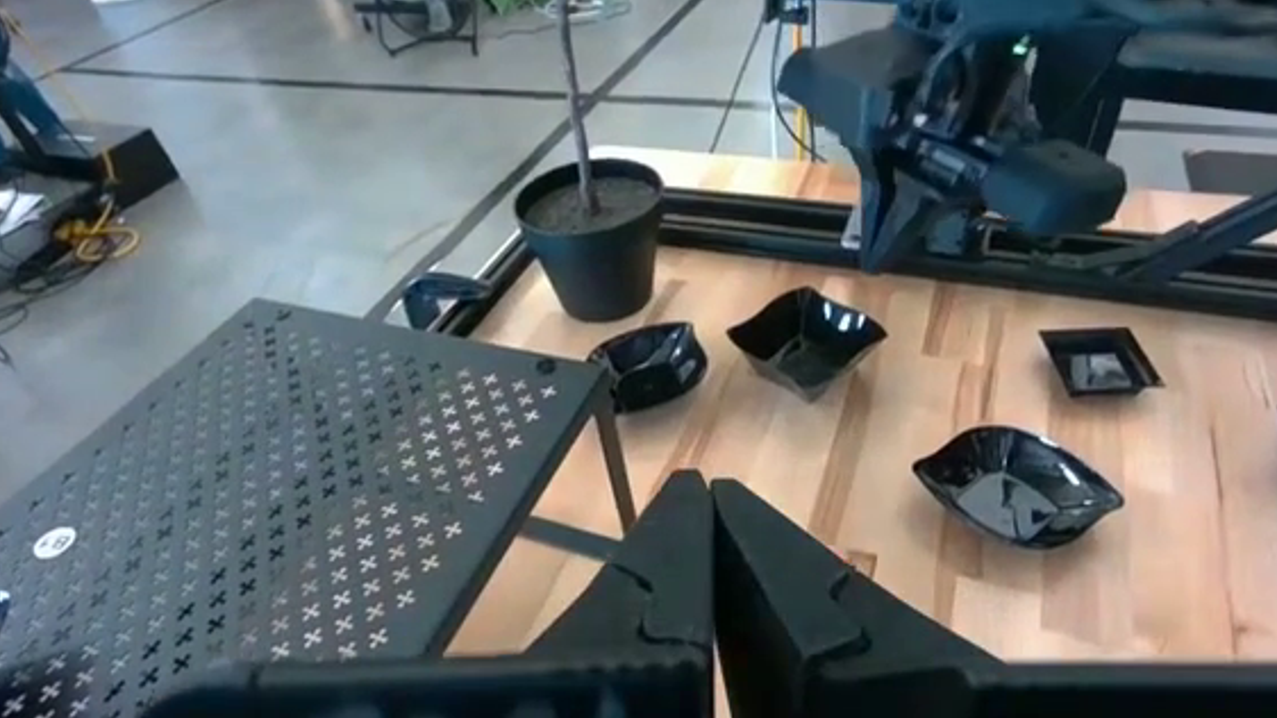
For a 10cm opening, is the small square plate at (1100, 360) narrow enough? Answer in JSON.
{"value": true}

